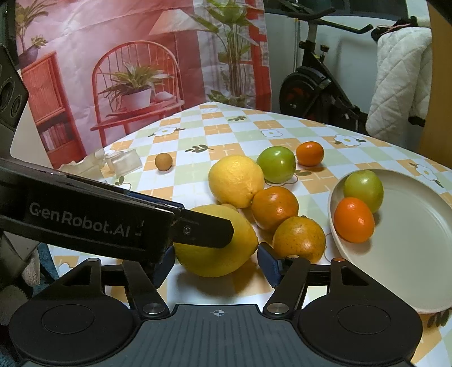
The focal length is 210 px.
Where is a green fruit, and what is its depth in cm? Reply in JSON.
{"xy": [276, 161], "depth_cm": 23.7}
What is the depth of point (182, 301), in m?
0.155
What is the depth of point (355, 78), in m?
0.960
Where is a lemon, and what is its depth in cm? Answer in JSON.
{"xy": [236, 177], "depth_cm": 19.9}
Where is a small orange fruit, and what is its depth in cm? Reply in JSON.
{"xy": [353, 221], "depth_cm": 15.4}
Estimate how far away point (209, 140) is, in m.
0.391
